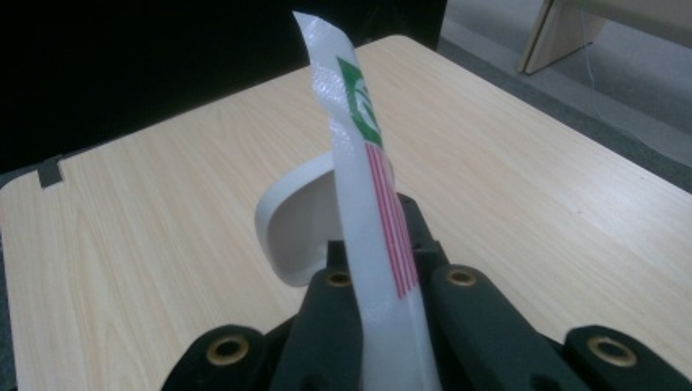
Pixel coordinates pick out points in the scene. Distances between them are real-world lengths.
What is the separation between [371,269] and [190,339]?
0.882 feet

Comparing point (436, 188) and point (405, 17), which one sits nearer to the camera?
point (436, 188)

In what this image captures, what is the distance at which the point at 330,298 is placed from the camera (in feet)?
0.230

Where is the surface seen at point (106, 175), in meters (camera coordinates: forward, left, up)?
(0.403, 0.272, 0.025)

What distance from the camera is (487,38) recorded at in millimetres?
1899

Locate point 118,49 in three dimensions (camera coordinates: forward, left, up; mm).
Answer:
(586, 378, 247)

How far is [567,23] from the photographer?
1.561m

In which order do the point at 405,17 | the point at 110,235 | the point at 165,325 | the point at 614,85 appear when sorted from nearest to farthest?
the point at 165,325 < the point at 110,235 < the point at 405,17 < the point at 614,85

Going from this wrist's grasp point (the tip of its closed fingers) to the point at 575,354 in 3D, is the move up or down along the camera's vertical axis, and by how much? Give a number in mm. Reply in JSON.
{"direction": "down", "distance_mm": 17}

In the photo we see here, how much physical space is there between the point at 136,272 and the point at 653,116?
191.5 cm

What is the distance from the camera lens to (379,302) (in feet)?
0.220

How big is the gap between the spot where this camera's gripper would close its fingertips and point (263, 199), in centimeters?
6.0

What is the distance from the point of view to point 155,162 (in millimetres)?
415

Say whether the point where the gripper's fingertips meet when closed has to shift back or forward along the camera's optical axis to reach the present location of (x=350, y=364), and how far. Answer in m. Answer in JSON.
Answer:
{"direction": "back", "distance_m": 0.059}

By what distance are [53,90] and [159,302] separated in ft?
1.608

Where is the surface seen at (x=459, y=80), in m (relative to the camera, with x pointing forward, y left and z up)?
(0.512, -0.167, 0.169)

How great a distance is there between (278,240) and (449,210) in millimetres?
242

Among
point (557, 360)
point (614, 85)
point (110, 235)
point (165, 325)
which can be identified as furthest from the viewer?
point (614, 85)

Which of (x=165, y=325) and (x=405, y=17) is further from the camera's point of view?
(x=405, y=17)

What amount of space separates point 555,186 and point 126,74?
2.254 ft

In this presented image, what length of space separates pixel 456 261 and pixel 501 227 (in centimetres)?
6.4

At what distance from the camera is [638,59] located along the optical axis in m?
1.738

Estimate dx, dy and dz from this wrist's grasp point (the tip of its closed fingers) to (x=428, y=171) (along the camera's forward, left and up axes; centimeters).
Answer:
(28.4, -8.5, 3.7)

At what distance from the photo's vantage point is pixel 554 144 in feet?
1.385

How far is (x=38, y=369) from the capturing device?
10.75 inches

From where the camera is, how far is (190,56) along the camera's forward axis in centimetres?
66.4

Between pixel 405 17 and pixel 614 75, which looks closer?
pixel 405 17
